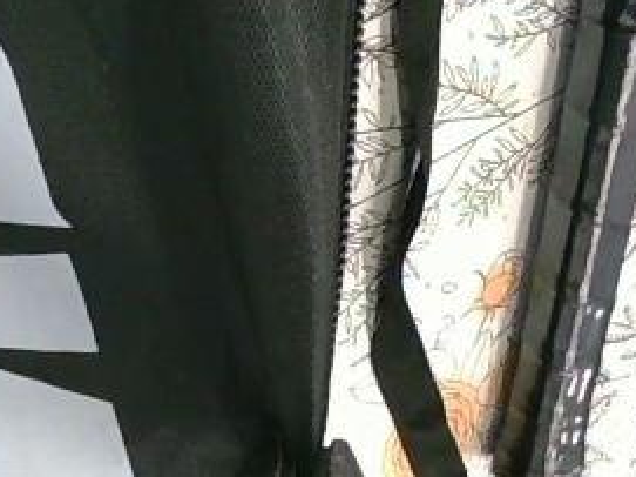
* **camera range to the point at (437, 325):** 0.274 metres
* **straight-line distance the point at (123, 233) to the point at (393, 62):** 0.084 metres
* **deeper of the point at (45, 438) and the point at (393, 205):** the point at (393, 205)
* **depth at the point at (123, 233):** 0.190 metres
